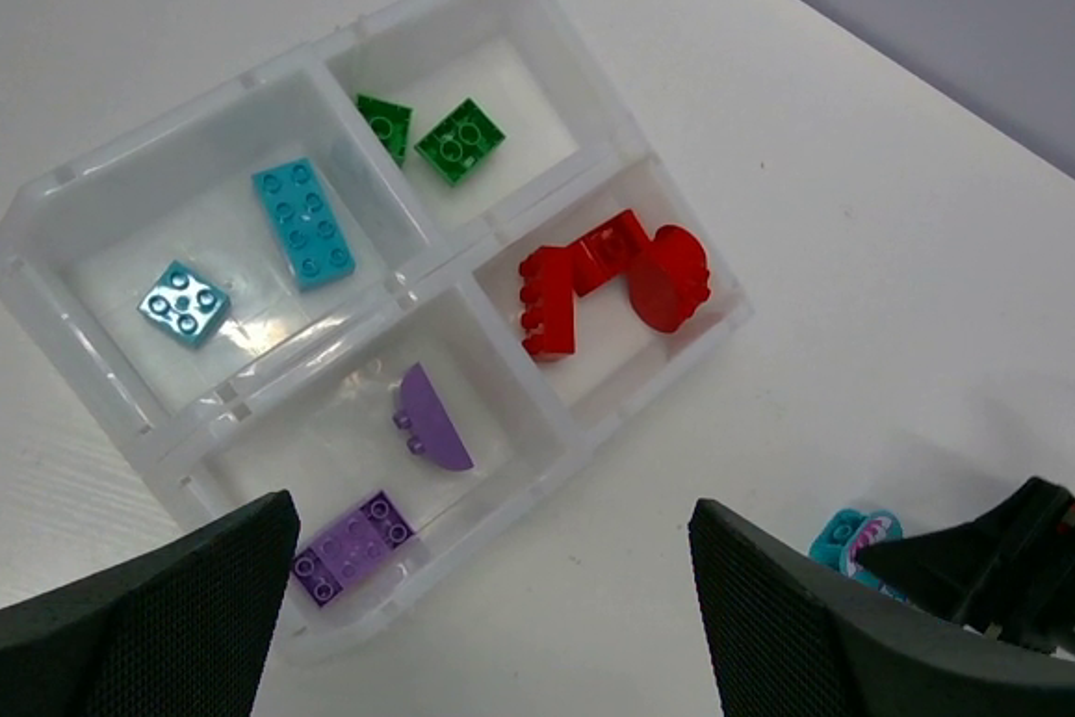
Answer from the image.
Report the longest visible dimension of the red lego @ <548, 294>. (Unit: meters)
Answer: 0.064 meters
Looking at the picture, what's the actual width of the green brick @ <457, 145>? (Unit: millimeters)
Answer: 44 millimeters
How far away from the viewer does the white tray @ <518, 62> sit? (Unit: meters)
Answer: 0.462 meters
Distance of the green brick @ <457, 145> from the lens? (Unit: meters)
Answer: 0.420 meters
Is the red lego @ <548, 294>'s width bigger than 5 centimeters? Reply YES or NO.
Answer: NO
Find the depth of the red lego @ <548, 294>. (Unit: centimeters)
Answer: 42.3 centimeters
